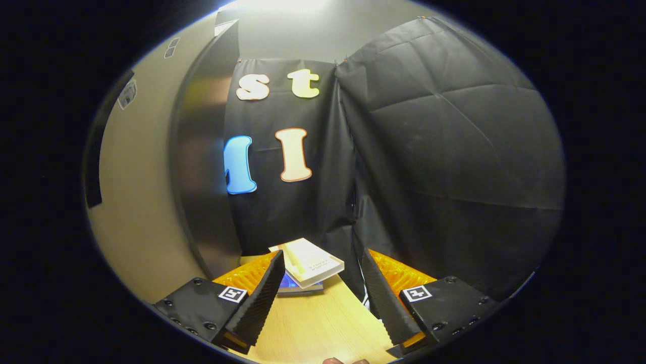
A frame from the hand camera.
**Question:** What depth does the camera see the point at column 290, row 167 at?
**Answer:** Around 812 mm

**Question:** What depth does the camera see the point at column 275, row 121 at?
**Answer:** Around 762 mm

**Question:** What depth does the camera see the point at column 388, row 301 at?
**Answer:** Around 64 mm

